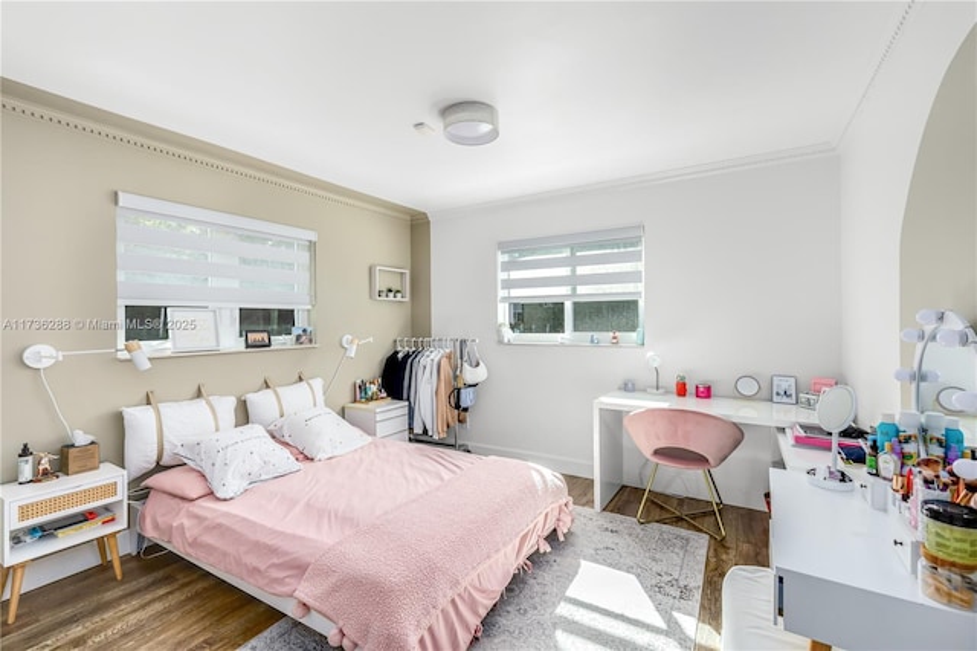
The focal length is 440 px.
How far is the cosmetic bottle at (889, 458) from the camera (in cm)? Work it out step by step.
Opposite edges: (888, 441), (888, 479)
Actual span ≈ 12.7 cm
Apparent span = 479 − 441 = 38 px
Depth = focal length × actual span / apparent span = 440 × 12.7 / 38 = 147.1 cm
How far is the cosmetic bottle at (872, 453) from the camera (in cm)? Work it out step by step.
Opposite edges: (871, 435), (872, 475)
Actual span ≈ 14.7 cm
Apparent span = √((872 − 871)² + (475 − 435)²) = 40 px
Depth = focal length × actual span / apparent span = 440 × 14.7 / 40 = 161.7 cm
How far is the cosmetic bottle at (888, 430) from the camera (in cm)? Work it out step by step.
Opposite edges: (881, 415), (885, 449)
Actual span ≈ 11.9 cm
Apparent span = √((885 − 881)² + (449 − 415)²) = 34 px
Depth = focal length × actual span / apparent span = 440 × 11.9 / 34 = 154.0 cm
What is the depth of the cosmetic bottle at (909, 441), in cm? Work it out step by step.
Opposite edges: (908, 410), (913, 465)
Actual span ≈ 18.0 cm
Apparent span = √((913 − 908)² + (465 − 410)²) = 55 px
Depth = focal length × actual span / apparent span = 440 × 18.0 / 55 = 144.0 cm
